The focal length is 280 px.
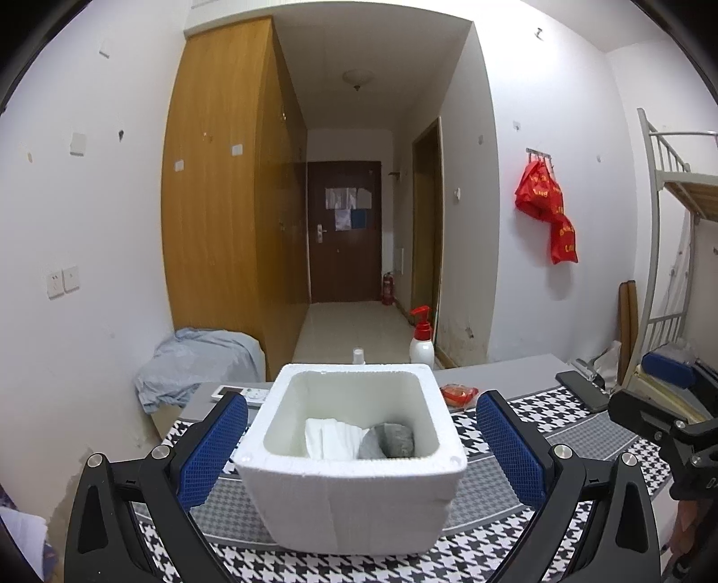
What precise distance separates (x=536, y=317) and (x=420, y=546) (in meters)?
1.618

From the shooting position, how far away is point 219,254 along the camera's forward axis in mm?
1294

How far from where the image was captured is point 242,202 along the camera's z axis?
1.228 m

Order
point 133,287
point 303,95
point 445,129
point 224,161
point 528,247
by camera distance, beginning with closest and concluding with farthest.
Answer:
point 133,287
point 224,161
point 528,247
point 445,129
point 303,95

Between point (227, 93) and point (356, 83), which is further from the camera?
point (356, 83)

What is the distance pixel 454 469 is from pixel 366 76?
110.72 inches

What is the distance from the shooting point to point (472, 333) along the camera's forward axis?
1.675 meters

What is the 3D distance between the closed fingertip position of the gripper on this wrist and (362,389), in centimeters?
20.0

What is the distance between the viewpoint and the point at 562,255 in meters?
1.269

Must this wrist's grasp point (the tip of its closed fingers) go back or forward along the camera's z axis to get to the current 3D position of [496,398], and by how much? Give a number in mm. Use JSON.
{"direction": "back", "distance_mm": 34}

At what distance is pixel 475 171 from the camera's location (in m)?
1.442

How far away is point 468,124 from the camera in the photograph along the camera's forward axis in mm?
1389

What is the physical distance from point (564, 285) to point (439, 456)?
176.2 cm

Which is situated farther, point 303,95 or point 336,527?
point 303,95

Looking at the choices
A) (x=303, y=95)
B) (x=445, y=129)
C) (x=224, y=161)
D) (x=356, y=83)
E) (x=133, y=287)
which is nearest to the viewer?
(x=133, y=287)

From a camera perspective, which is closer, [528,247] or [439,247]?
[528,247]

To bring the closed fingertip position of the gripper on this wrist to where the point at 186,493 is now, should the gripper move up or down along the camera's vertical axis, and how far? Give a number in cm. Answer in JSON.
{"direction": "down", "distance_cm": 1.9}

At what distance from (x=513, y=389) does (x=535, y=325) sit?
3.971 feet

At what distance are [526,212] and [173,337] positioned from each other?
2096mm

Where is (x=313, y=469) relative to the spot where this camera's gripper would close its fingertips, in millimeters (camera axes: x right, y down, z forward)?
(-34, 77, 41)

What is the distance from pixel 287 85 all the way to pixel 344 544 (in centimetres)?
267.3

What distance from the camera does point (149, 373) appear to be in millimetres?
989

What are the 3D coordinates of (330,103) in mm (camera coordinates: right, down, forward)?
(-347, -2362, 2465)

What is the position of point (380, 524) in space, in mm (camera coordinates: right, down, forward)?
(17, 183, 187)

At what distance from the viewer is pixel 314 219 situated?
367.6 centimetres

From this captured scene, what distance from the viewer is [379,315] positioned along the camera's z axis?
3.460 metres

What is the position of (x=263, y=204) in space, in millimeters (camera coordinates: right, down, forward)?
(-553, -610, 1409)
